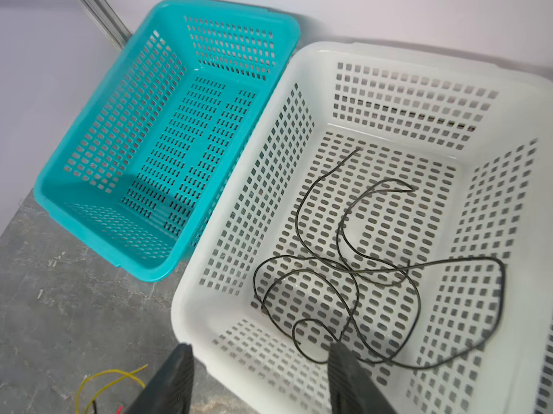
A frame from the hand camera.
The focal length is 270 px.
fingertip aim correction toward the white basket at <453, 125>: right: 224 millimetres and up: 23 millimetres
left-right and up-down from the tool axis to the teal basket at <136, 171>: left: 209 millimetres and down: 77 millimetres
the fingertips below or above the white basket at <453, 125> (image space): below
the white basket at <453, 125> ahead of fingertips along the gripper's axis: 251 millimetres
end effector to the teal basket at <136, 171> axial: 383 millimetres
